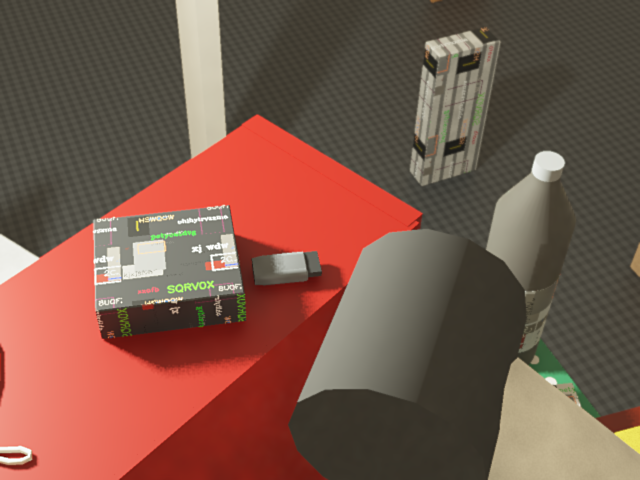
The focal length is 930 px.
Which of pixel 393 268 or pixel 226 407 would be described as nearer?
pixel 393 268

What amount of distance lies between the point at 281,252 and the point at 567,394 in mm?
562

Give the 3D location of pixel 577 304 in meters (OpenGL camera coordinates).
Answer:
(0.679, -0.170, -2.463)

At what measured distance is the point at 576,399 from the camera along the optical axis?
105.4 centimetres

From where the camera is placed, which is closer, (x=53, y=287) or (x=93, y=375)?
(x=93, y=375)

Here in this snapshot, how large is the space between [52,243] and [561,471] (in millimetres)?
2340

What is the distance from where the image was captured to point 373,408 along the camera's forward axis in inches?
13.79

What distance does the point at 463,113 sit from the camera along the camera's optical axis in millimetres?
2622

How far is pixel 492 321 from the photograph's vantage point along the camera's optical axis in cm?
37.9

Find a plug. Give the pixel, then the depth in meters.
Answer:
(285, 268), 0.593 meters

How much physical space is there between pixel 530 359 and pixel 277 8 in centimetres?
249.6

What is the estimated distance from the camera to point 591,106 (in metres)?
3.054

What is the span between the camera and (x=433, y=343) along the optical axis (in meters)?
0.358

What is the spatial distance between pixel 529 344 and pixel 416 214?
1.768ft

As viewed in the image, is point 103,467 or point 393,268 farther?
point 103,467

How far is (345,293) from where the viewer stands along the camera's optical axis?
403 millimetres

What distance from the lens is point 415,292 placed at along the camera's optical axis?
37.6 cm

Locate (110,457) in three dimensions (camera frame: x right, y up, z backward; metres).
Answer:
(-0.114, -0.118, -0.508)
